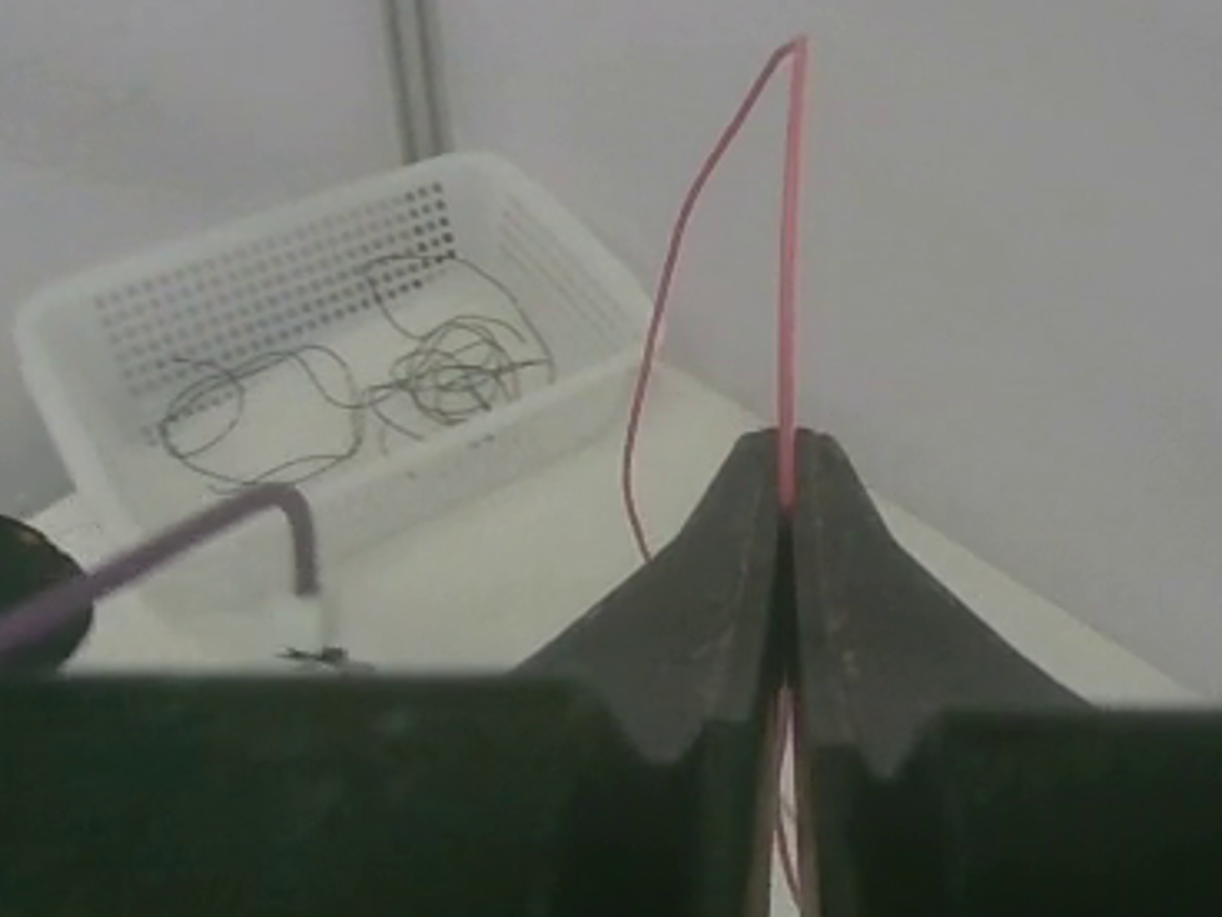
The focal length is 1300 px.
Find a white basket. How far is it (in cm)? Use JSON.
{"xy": [207, 347], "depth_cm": 90.2}
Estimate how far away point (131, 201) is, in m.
0.848
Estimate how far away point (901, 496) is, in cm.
88.0
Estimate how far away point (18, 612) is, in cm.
33.2
